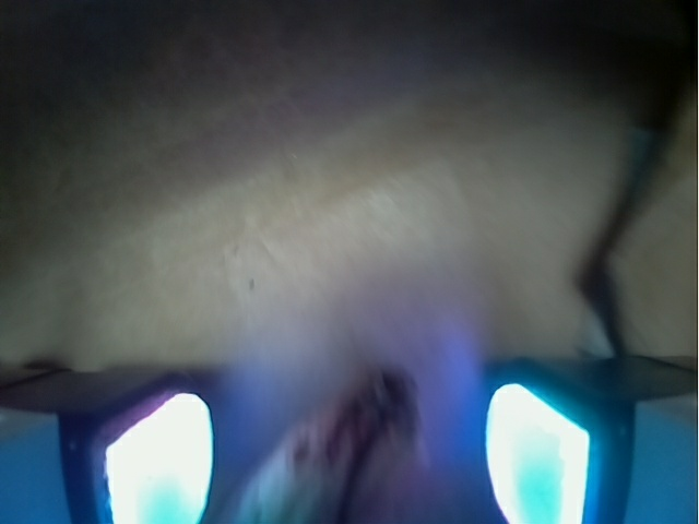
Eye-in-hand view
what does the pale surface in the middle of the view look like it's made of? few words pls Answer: Possibly wood or cardboard
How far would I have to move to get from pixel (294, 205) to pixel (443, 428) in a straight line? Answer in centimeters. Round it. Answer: Approximately 6 cm
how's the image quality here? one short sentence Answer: The image is blurry and mostly dim, with overexposed bright patches at the lower left and right.
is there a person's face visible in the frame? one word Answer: No
